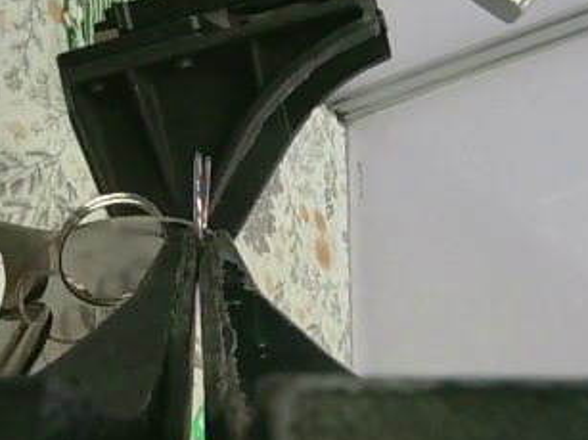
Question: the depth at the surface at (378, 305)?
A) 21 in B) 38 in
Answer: B) 38 in

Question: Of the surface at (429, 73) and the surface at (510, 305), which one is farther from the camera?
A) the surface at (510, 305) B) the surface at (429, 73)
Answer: B) the surface at (429, 73)

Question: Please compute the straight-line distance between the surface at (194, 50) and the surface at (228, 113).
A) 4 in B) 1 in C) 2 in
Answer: B) 1 in

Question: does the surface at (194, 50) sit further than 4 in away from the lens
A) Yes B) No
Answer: A) Yes

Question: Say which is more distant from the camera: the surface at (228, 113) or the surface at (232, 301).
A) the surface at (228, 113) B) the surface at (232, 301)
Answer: A) the surface at (228, 113)

